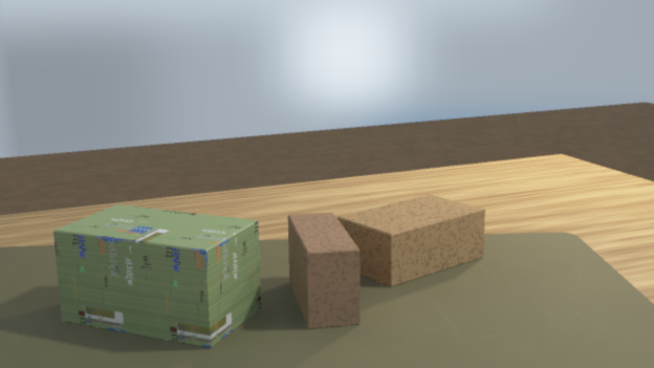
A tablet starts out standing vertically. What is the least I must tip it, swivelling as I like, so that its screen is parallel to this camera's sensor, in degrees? 14 degrees.
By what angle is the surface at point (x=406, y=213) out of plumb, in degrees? 90 degrees.
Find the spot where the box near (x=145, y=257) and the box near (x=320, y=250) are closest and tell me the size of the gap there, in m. 0.02m.
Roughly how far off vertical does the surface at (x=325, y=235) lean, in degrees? 90 degrees.
